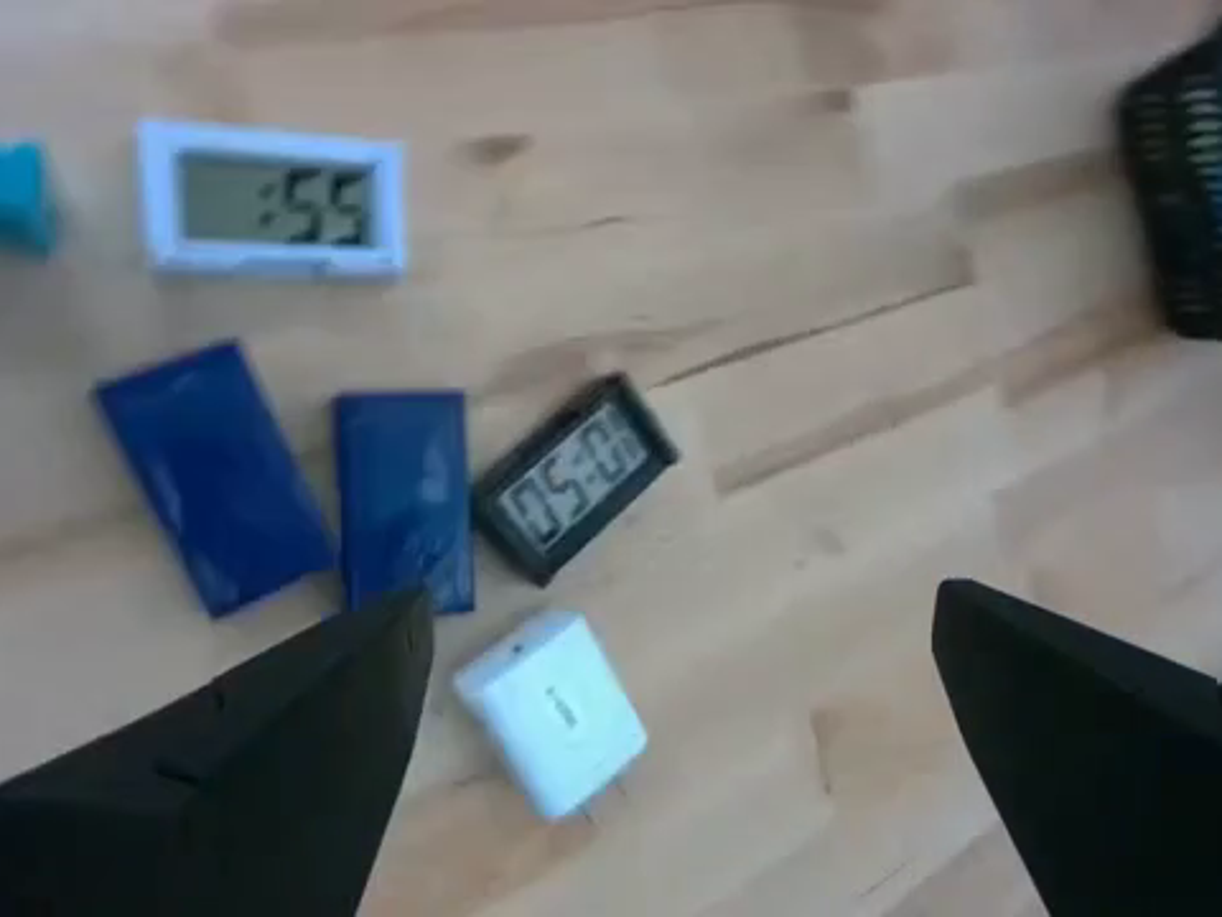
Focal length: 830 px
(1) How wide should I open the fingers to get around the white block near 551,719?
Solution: 37 mm
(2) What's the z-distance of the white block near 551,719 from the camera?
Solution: 219 mm
